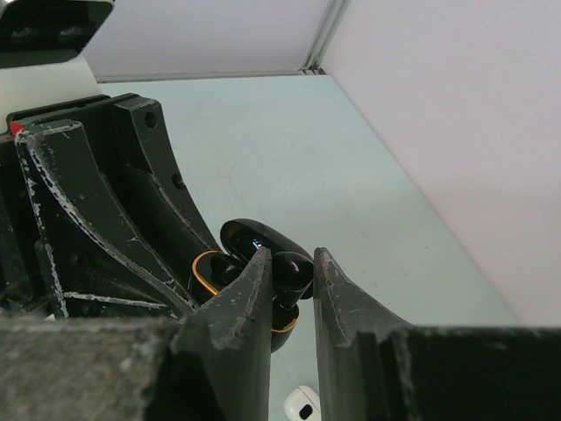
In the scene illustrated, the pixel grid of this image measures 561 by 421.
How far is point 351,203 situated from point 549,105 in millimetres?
355

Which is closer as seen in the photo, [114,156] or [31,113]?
[31,113]

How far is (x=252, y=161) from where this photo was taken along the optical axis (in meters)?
0.695

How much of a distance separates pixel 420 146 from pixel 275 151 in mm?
310

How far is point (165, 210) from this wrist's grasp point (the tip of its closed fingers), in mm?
74

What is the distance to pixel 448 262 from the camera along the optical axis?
2.329ft

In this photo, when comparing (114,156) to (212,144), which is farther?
(212,144)

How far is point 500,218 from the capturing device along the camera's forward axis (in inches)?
26.59

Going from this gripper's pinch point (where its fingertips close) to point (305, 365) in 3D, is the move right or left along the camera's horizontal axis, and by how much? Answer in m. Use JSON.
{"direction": "right", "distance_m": 0.029}

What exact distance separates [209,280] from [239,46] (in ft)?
2.624

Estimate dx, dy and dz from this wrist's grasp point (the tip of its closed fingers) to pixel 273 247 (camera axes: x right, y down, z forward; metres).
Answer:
(-0.008, -0.002, 0.019)

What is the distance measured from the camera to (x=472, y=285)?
69.7 cm

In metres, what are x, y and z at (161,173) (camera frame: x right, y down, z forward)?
(-0.058, -0.018, 0.187)

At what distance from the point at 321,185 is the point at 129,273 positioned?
0.576 m

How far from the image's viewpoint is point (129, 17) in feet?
2.288

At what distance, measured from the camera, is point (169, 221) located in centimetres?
18.7

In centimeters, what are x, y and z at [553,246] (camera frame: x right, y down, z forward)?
(45.7, 6.1, 60.8)

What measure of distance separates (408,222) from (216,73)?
1.807 ft

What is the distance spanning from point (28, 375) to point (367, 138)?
869 millimetres

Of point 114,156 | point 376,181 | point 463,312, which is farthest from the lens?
point 376,181

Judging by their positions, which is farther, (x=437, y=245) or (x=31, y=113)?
(x=437, y=245)

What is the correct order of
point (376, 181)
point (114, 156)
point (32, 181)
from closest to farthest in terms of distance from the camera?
point (32, 181)
point (114, 156)
point (376, 181)

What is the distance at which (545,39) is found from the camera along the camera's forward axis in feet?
1.809

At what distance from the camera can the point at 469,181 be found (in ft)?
2.327

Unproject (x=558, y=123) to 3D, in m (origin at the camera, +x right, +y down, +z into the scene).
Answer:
(0.431, -0.135, 0.562)

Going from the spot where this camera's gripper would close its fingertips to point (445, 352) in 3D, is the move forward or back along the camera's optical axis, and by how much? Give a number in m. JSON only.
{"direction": "back", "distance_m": 0.117}

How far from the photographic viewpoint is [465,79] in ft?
2.193
